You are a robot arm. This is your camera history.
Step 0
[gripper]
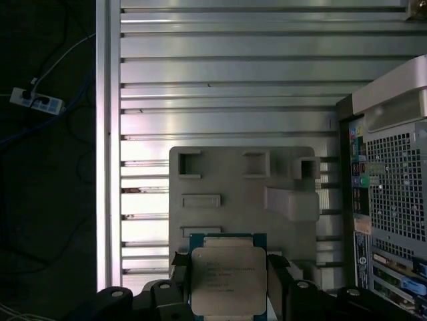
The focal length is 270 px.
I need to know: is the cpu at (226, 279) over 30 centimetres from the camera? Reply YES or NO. NO
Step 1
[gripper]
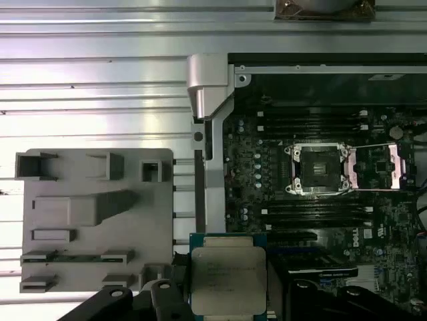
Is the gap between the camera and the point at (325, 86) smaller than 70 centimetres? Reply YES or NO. YES
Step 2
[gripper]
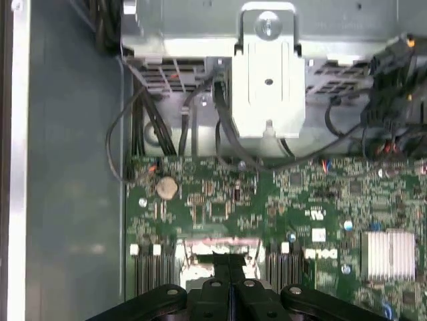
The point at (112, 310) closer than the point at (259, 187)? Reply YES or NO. YES
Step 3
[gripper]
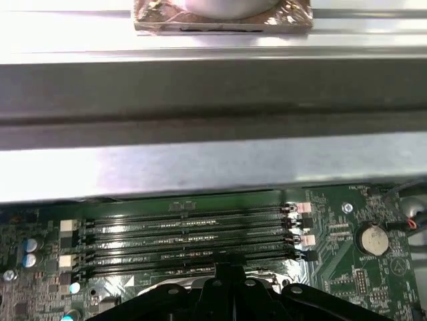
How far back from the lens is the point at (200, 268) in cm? 17.6 centimetres
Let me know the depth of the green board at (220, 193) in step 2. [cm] 25.6 centimetres
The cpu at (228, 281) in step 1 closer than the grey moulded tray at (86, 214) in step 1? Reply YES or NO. YES
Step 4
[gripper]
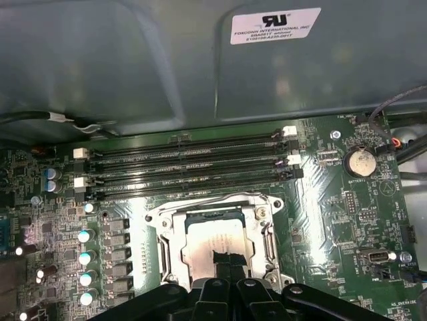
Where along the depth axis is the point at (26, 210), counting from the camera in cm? 19.6 centimetres
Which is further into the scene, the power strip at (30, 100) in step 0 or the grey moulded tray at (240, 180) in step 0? the power strip
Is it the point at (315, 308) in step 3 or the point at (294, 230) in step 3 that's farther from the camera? the point at (294, 230) in step 3
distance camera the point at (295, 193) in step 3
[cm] 19.2 centimetres
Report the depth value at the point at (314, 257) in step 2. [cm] 25.5 centimetres
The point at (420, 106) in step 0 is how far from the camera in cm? 25.0 centimetres
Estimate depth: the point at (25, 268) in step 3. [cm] 16.9 centimetres
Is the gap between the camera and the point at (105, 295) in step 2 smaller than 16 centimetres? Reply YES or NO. NO
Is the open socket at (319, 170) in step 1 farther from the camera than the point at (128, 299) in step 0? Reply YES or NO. YES
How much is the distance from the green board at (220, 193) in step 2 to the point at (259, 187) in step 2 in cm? 3.8 centimetres
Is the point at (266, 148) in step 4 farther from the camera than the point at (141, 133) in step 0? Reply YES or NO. NO
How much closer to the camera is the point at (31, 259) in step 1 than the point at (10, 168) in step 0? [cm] 80.4 centimetres
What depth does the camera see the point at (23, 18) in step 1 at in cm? 40.4 centimetres
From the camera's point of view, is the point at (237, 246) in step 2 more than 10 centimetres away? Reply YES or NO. YES
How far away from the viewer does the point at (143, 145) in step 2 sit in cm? 27.4 centimetres
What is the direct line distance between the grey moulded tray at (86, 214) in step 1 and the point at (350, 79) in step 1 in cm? 29.7 centimetres
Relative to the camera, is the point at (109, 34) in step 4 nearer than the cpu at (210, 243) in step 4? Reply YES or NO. YES
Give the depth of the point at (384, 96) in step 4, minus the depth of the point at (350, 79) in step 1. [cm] -9.3 centimetres
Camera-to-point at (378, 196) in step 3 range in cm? 19.8 centimetres
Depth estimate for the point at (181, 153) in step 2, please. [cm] 26.7 centimetres
